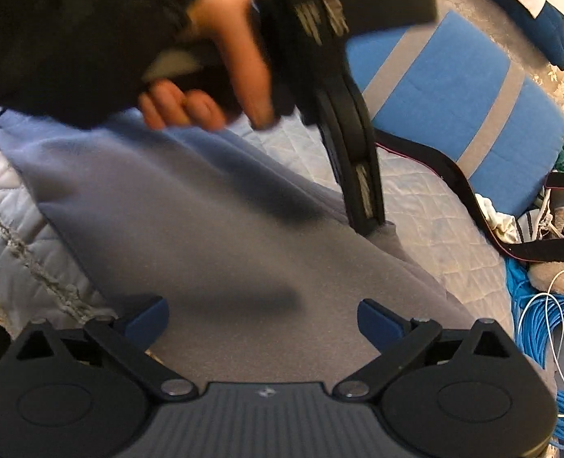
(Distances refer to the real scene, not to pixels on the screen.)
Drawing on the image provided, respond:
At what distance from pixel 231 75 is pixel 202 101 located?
0.072 feet

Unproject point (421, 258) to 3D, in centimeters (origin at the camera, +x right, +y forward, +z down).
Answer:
(16.4, 32.4, 3.4)

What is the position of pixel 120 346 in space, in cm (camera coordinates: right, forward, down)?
(-4.3, 6.8, 3.2)

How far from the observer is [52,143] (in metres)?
0.16

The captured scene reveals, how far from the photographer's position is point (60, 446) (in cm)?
3.1

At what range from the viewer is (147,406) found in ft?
0.16

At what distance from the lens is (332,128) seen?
122mm

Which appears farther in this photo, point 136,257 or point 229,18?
point 136,257

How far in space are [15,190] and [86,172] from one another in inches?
2.62

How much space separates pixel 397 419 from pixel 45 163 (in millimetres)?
218

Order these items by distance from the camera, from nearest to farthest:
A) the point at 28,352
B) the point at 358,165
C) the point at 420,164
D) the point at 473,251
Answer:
1. the point at 28,352
2. the point at 358,165
3. the point at 473,251
4. the point at 420,164

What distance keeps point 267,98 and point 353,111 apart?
41 millimetres

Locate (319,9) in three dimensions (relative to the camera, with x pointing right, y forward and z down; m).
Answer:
(0.017, 0.099, -0.090)

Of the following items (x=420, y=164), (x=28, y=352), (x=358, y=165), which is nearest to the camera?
(x=28, y=352)

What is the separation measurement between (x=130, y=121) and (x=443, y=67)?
0.54m

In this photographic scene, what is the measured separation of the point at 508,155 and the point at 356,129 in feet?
1.82

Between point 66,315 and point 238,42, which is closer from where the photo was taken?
point 238,42

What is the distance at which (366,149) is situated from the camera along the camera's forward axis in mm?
126

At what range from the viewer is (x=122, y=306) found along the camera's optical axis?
0.12m

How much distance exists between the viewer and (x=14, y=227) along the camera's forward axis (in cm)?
13.7

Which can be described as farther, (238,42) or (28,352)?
(238,42)

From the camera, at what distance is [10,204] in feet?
0.46

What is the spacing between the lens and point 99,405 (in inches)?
1.76
